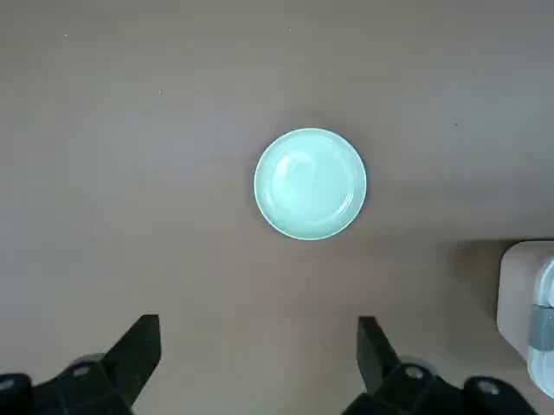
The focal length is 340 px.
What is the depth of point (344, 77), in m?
0.590
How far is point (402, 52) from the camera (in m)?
0.578
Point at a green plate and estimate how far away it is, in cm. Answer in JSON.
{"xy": [310, 185], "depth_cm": 61.2}
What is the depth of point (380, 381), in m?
0.108
